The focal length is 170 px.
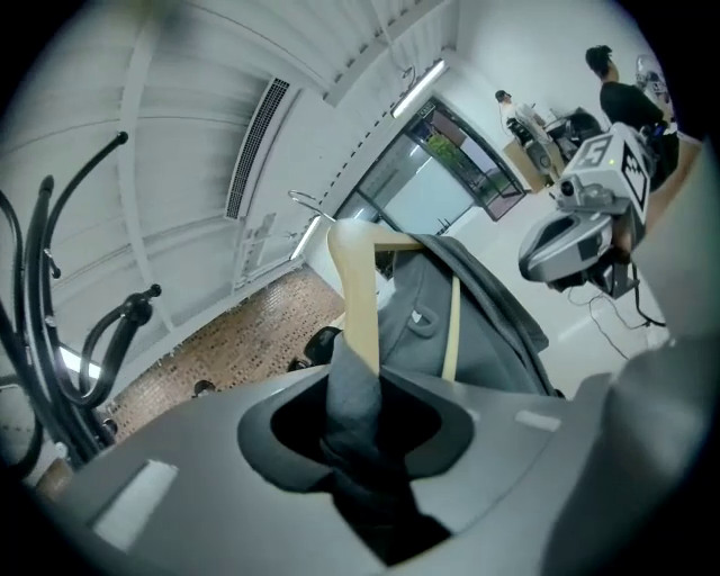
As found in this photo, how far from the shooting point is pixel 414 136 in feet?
8.600

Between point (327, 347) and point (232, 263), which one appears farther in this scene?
point (232, 263)

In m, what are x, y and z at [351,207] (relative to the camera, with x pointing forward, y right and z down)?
(3.760, -0.048, -1.847)

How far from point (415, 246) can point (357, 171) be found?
3817mm

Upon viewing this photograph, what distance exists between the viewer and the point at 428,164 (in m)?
2.794

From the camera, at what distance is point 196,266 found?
181.8 centimetres

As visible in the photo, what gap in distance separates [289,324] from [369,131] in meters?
4.021

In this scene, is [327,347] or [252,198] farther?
[252,198]

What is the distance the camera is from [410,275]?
0.168 meters

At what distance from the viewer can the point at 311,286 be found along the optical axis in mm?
4243

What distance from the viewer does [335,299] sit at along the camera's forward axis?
4.510 m

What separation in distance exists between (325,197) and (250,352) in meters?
3.405

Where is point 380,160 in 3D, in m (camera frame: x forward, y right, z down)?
(3.062, 0.570, -2.647)

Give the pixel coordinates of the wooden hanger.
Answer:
(357, 295)

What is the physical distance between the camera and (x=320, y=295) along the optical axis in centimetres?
425.6

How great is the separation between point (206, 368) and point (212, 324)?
0.736 m

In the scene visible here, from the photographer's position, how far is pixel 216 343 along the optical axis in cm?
222.9

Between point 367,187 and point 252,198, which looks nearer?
point 252,198
